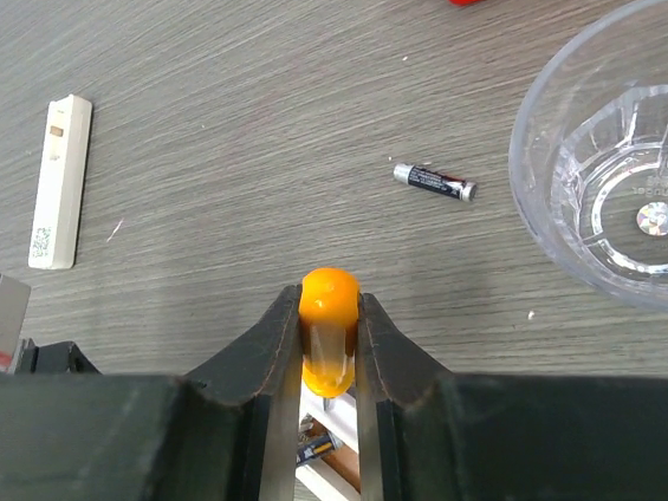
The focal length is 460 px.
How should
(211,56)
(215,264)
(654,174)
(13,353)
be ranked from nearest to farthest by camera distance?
(13,353) → (654,174) → (215,264) → (211,56)

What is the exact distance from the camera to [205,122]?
1.079 feet

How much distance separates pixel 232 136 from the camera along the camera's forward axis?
31.3 cm

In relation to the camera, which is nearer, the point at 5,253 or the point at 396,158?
the point at 396,158

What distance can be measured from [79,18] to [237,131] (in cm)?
26.9

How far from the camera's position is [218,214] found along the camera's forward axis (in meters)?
0.309

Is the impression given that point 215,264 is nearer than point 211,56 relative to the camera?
Yes

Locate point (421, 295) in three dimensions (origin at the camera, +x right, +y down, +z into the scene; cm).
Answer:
(4.3, 2.2, 22.9)

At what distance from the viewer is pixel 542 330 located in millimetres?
199

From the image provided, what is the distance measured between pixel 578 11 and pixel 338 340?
0.641 ft

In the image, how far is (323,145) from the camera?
0.897 feet

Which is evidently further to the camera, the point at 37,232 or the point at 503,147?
the point at 37,232

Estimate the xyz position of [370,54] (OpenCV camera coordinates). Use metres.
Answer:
(0.021, -0.113, 0.266)

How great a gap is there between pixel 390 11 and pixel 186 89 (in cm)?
16.6

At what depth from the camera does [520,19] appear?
8.83 inches

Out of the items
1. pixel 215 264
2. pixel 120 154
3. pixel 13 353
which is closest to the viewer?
pixel 13 353

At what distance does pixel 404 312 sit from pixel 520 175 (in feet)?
0.384

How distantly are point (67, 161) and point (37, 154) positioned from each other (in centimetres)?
9.3

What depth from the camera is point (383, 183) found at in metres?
0.249

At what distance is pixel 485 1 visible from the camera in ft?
0.771

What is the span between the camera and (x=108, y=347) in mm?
346

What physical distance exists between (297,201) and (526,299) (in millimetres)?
139

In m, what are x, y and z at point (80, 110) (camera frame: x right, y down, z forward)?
(-0.218, -0.121, 0.396)
